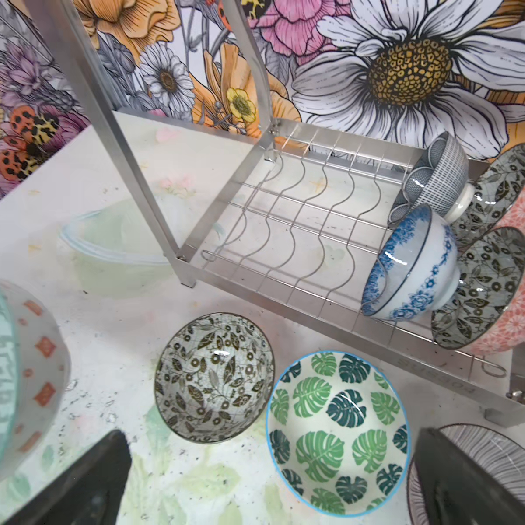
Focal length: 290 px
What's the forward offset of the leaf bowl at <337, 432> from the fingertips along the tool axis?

~0.13 metres.

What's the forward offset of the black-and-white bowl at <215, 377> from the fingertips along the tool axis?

~0.19 metres.

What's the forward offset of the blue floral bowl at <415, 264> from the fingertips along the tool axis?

~0.16 metres.

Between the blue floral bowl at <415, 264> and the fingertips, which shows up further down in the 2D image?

The fingertips.

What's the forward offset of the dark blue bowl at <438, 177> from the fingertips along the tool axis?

~0.25 metres.

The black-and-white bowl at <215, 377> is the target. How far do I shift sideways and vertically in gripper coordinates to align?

0.06 metres left, 0.15 metres down.

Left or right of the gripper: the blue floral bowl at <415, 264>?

Right.

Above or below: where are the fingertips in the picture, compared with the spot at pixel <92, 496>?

Above.

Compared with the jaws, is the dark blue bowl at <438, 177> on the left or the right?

Right.

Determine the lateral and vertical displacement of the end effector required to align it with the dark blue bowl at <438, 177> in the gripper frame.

0.18 metres right, 0.04 metres up.

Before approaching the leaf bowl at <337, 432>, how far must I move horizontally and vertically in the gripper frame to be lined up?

0.07 metres right, 0.17 metres down.

